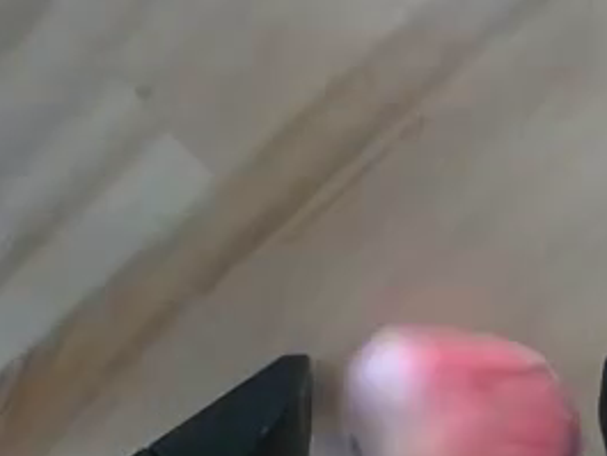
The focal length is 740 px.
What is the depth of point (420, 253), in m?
0.108
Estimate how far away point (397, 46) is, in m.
0.103
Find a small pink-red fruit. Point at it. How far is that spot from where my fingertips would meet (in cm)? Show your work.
Where the fingertips would meet: pixel (473, 397), depth ~ 11.0 cm
Small pink-red fruit: pixel (461, 429), depth ~ 9.6 cm
Forward = object depth - fingertip depth = 9.6 - 11.0 = -1.4 cm
Right of the fingertips ~ -0.3 cm
Down from the fingertips ~ 0.2 cm
Total distance = sqrt(forward**2 + right**2 + down**2) = sqrt((-1.4)**2 + (-0.3)**2 + 0.2**2) = 1.4 cm
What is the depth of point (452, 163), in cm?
10.7
